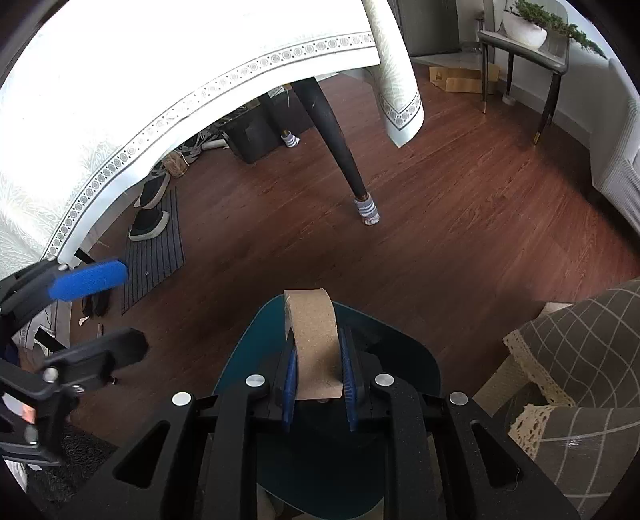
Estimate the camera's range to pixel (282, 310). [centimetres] 30.1 centimetres
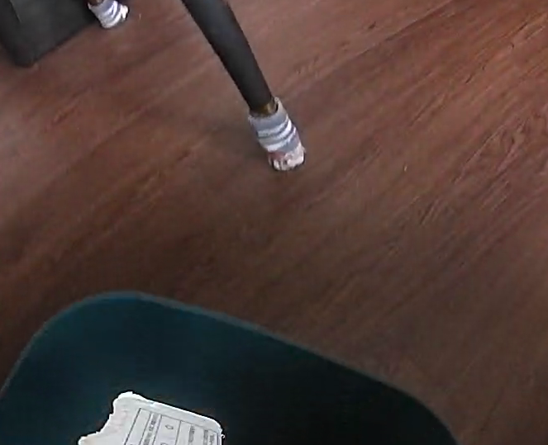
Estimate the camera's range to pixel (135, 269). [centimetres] 58.7 centimetres
